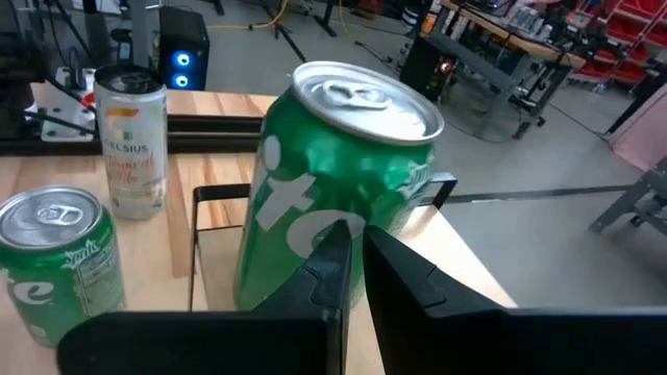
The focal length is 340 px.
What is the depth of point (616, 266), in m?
2.085
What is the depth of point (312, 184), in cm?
11.2
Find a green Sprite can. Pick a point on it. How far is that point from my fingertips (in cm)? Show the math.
Where the fingertips would meet: at (366, 244), depth ~ 10.9 cm
Green Sprite can: at (352, 126), depth ~ 10.6 cm
Forward = object depth - fingertip depth = 10.6 - 10.9 = -0.3 cm
Right of the fingertips ~ -0.5 cm
Down from the fingertips ~ -3.7 cm
Straight-line distance = sqrt(forward**2 + right**2 + down**2) = sqrt((-0.3)**2 + (-0.5)**2 + (-3.7)**2) = 3.7 cm
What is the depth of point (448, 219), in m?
1.979
